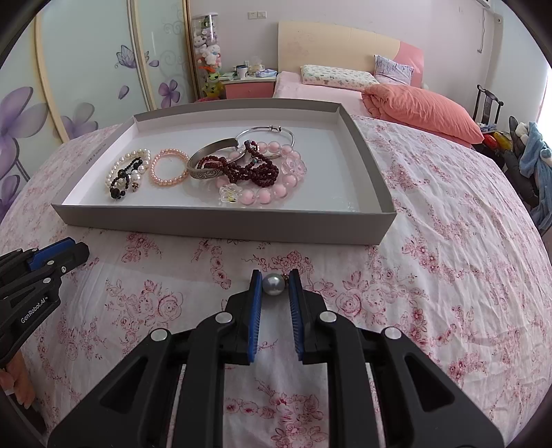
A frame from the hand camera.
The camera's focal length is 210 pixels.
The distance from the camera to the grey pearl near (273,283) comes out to 4.5 inches.
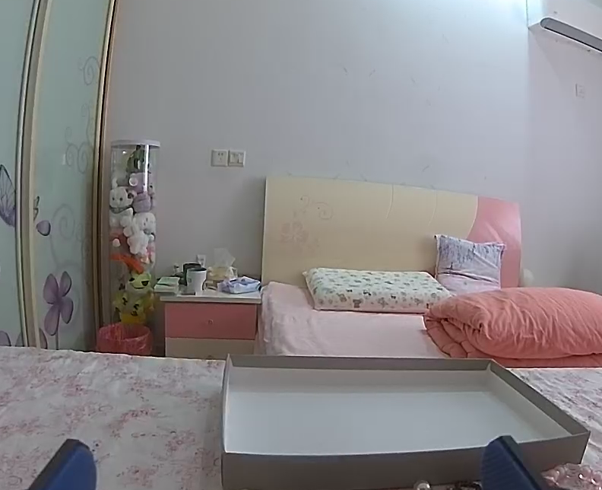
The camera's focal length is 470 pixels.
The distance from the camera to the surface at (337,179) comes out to 97.3 inches.
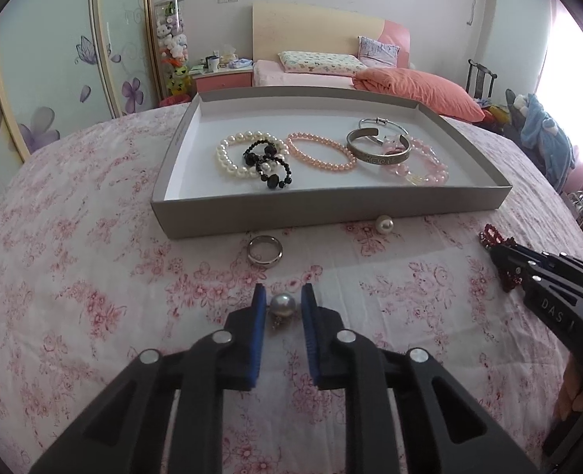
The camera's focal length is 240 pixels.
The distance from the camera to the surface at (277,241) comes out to 5.8 inches.
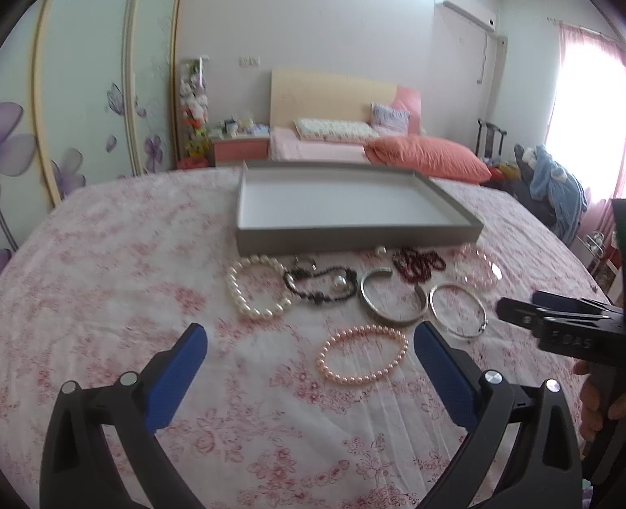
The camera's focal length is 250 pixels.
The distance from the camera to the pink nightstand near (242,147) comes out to 70.6 inches.
